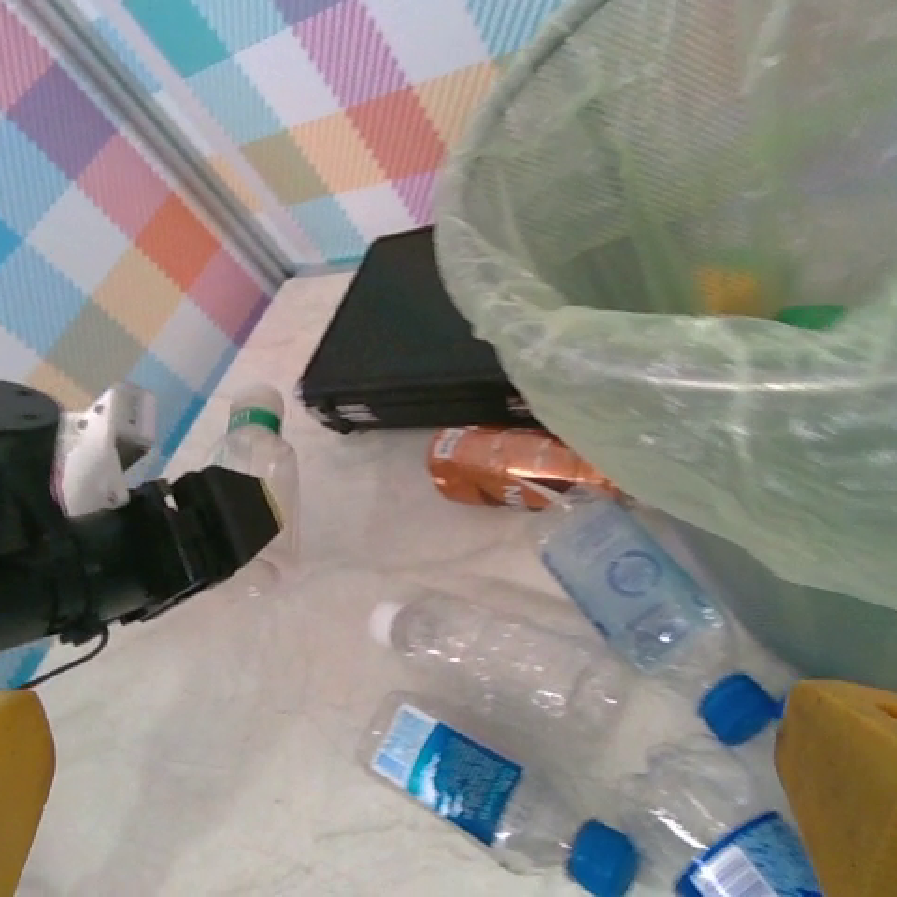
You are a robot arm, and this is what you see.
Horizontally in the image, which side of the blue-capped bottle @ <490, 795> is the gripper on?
left
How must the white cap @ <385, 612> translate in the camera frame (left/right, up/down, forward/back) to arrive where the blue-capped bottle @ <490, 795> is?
right 5.4 cm, down 6.6 cm, back 11.9 cm
